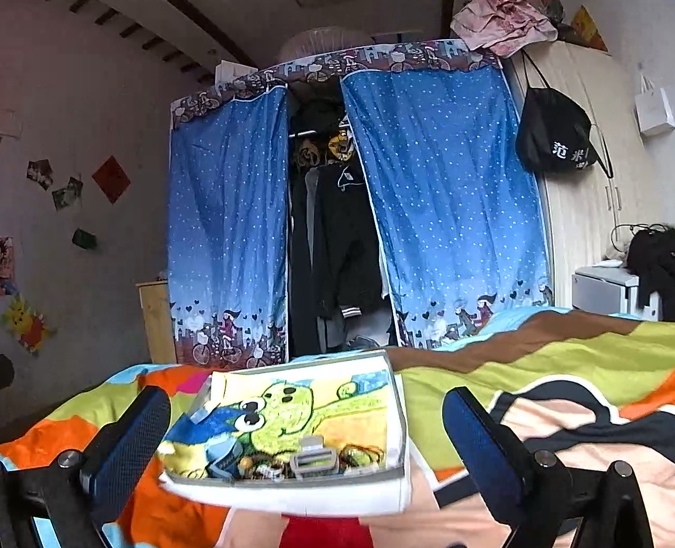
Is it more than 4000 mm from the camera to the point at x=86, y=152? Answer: no
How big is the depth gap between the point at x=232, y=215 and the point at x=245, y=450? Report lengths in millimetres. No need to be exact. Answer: roughly 890 mm
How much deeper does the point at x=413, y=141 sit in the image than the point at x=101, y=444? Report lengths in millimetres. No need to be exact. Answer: roughly 1125 mm
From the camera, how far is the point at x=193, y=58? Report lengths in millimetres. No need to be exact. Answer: roughly 2911 mm
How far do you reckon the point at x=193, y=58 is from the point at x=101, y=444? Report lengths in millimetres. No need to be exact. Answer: roughly 4144 mm
